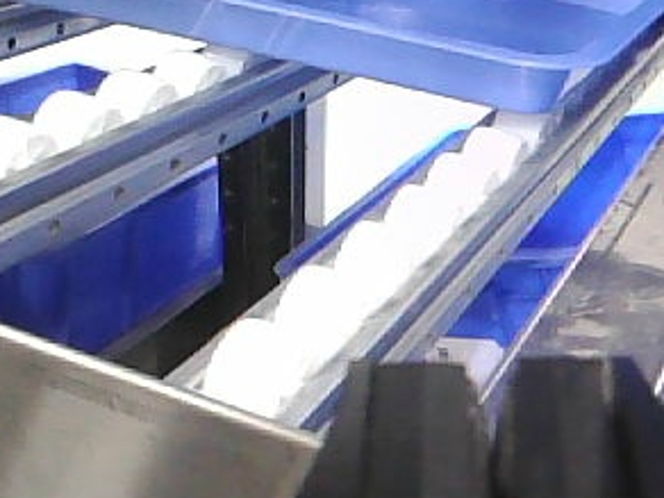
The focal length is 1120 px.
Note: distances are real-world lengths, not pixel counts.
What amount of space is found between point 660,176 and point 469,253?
7.3cm

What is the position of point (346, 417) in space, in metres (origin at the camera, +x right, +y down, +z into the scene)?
(0.001, 0.015, 0.101)

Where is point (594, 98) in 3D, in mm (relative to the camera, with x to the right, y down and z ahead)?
(125, -71, 523)

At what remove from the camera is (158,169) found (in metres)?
0.475

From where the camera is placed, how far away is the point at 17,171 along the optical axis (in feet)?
1.373

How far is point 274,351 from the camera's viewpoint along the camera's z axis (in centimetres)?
32.0

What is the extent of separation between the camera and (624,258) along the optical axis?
1.066ft

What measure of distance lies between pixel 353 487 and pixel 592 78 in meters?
0.468

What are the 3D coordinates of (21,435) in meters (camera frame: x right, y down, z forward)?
(-0.069, 0.041, 0.273)

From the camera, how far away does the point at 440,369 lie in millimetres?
106

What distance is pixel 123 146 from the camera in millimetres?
460

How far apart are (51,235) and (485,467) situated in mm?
351

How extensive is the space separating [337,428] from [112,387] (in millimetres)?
165

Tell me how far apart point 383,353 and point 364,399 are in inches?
9.39

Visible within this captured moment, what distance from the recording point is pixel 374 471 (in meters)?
0.092

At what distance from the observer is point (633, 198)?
362 mm

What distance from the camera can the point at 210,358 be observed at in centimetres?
32.3

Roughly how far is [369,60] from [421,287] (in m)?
0.144
